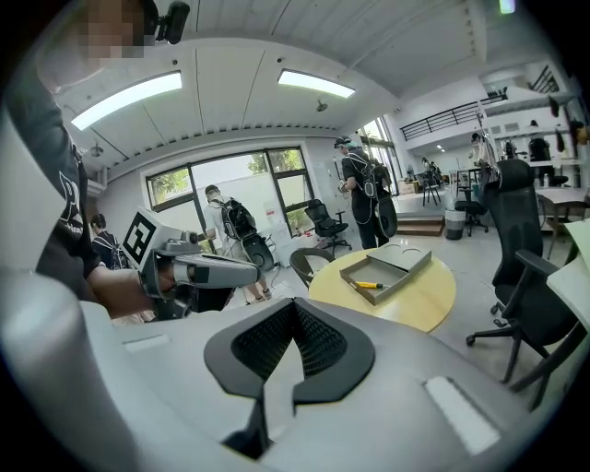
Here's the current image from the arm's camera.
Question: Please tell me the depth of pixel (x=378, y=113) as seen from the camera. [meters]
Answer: roughly 2.31 meters

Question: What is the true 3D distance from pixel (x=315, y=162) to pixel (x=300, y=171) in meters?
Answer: roughly 0.45 meters

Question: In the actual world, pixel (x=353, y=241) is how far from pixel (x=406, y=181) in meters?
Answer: roughly 5.36 meters

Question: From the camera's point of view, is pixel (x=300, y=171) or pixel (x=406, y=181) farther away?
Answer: pixel (x=406, y=181)

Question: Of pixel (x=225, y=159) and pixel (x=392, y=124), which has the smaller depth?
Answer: pixel (x=225, y=159)

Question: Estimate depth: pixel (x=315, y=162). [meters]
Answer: roughly 3.21 meters

